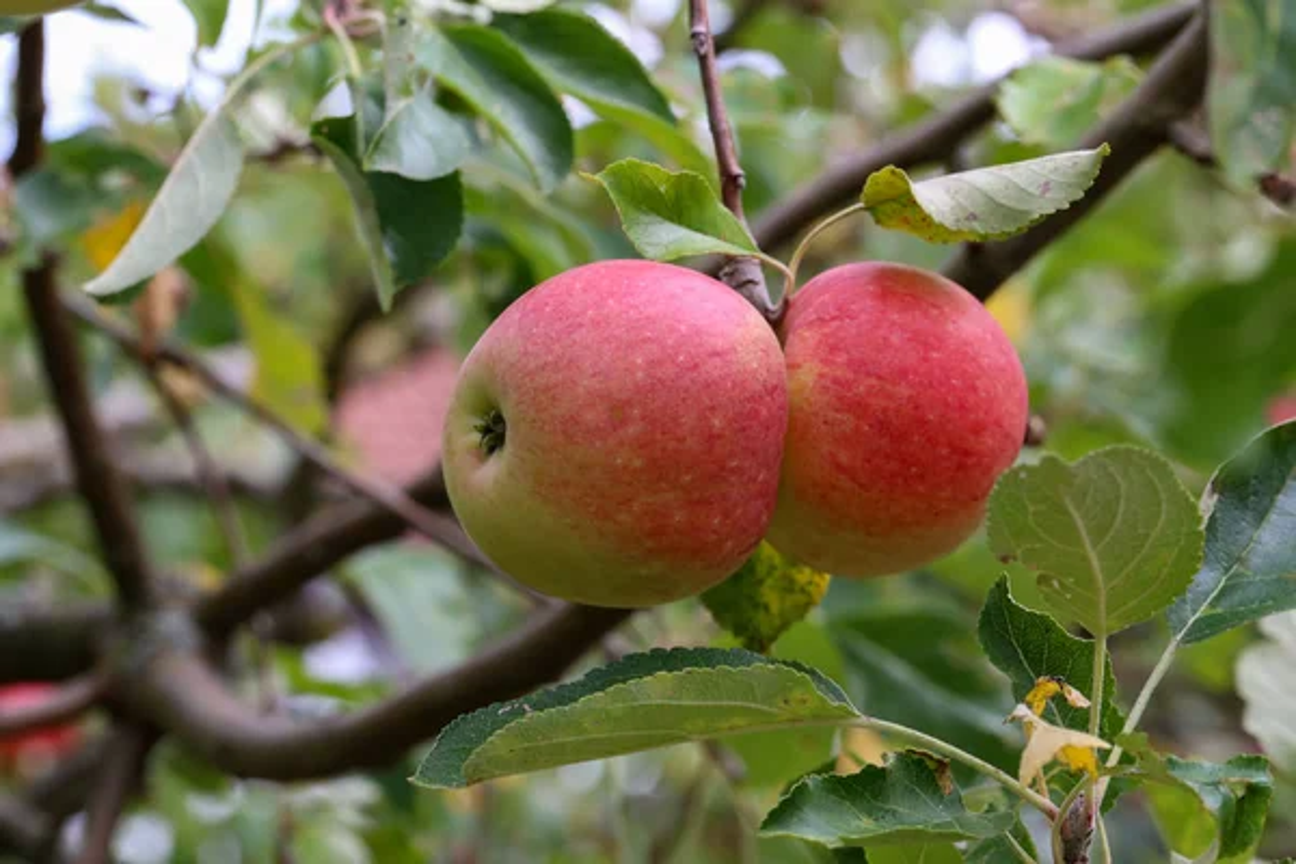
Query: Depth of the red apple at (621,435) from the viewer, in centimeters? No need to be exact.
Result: 44 cm
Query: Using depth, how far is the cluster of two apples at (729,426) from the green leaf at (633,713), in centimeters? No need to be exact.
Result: 6 cm
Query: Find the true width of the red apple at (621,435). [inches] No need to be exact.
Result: 3 in
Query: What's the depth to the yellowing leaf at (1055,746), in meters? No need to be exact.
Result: 0.41 m
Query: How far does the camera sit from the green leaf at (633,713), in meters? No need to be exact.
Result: 0.42 m
